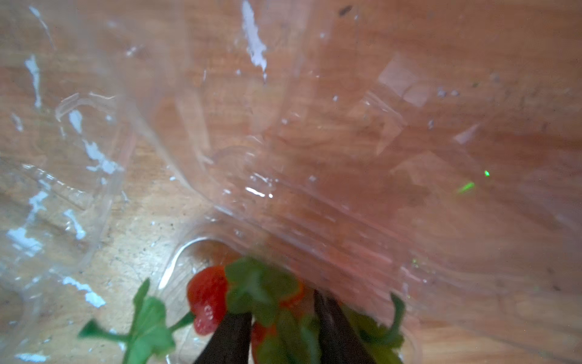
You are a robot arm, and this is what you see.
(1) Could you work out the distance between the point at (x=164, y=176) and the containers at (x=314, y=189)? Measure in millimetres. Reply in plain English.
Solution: The real-world distance between the point at (x=164, y=176) and the containers at (x=314, y=189) is approximately 73 mm.
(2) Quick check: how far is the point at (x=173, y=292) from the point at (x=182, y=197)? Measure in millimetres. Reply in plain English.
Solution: As the crow flies, the point at (x=173, y=292) to the point at (x=182, y=197) is 46 mm.
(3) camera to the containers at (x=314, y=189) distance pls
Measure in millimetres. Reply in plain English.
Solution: The camera sees the containers at (x=314, y=189) at a depth of 100 mm.
